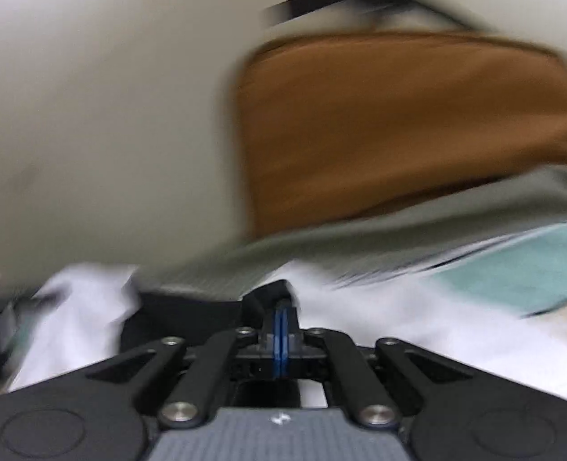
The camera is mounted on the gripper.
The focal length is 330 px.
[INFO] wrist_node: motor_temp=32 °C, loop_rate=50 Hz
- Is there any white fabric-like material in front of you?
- Yes, there is.
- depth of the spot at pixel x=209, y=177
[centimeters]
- 34.3 cm.
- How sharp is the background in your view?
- It's blurry and out of focus.
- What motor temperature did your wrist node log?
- 32 °C
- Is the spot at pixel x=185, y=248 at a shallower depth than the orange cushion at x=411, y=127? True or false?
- False.
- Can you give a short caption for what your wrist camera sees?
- A black gripper faces a blurry pile of fabric with a brown, rounded-corner object behind it.
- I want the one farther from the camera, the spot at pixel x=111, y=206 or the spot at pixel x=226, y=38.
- The spot at pixel x=111, y=206.
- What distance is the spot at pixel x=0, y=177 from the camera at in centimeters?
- 41.2 cm.
